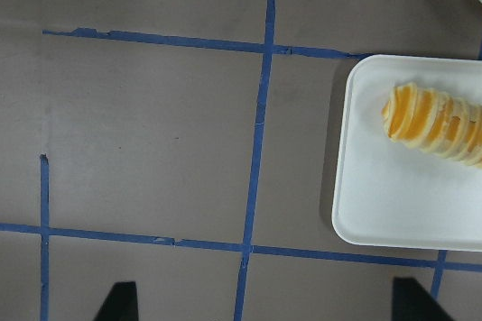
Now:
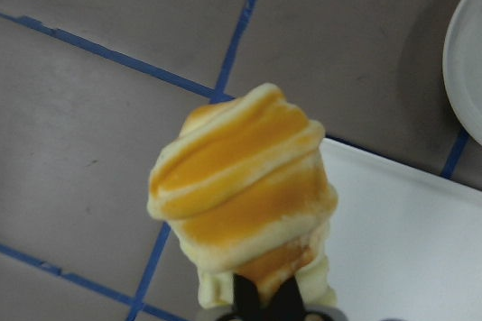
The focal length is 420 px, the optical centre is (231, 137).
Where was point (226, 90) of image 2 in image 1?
[275, 41]
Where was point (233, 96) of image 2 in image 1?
[283, 45]
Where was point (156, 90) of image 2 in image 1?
[214, 59]
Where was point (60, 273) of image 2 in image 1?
[173, 243]
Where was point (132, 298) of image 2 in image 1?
[241, 244]
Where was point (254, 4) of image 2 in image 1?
out of view
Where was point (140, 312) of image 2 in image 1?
[251, 254]
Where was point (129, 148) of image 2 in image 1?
[204, 117]
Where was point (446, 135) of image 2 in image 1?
[476, 25]
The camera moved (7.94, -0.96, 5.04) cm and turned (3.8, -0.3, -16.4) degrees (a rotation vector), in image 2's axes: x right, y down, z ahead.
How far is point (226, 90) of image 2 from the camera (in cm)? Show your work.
In image 1: (275, 41)
Lens distortion: small
With the camera's turn undone = (275, 41) rotated by (-3.8, 0.3, 16.4) degrees = (298, 86)
Shift in x = 298 - 226 = 72 px
Pixels from centre = 298 - 231 = 67 px
Depth = (focal length * move right - pixels from centre * move ahead) / shift = (420 * 7.94 - 67 * 5.04) / 72 = (3334.8 - 337.68) / 72 = 2997.12 / 72 = 41.6 cm
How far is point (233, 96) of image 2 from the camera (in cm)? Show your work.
In image 1: (283, 45)
Lens distortion: small
With the camera's turn undone = (283, 45) rotated by (-3.8, 0.3, 16.4) degrees = (304, 92)
Shift in x = 304 - 233 = 71 px
Pixels from centre = 304 - 231 = 73 px
Depth = (focal length * move right - pixels from centre * move ahead) / shift = (420 * 7.94 - 73 * 5.04) / 71 = (3334.8 - 367.92) / 71 = 2966.88 / 71 = 41.8 cm
